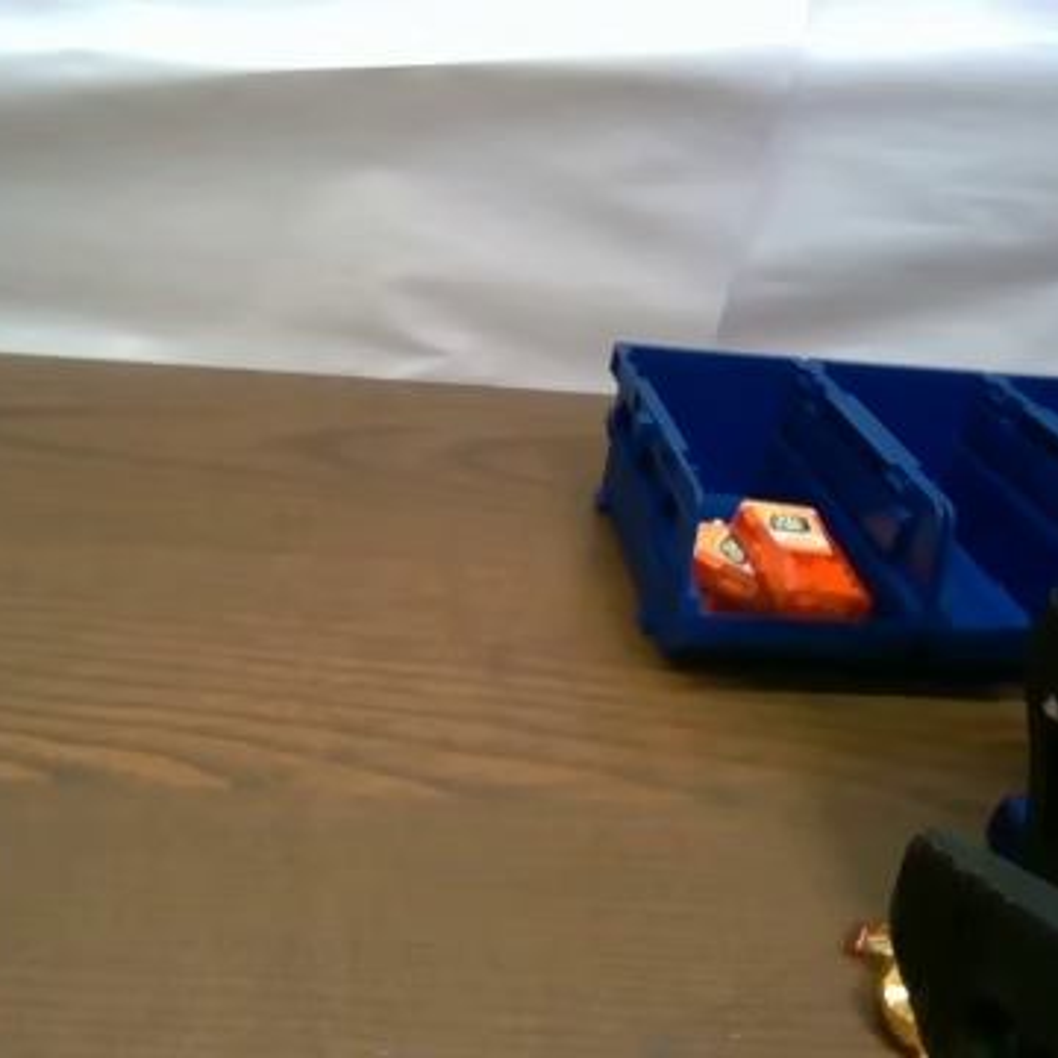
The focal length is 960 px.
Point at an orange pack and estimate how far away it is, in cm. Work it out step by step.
Pixel: (809, 586)
Edges: (769, 505), (824, 615)
Span in pixels = sqrt((824 - 769)**2 + (615 - 505)**2) = 123 px
True span ~ 5.2 cm
Distance from the camera = focal length * true span / span in pixels = 960 * 5.2 / 123 = 40.6 cm
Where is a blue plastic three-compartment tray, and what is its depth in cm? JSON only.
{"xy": [994, 533], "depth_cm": 46.0}
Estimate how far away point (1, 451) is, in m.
0.498
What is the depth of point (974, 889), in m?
0.080
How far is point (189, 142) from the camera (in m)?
0.526
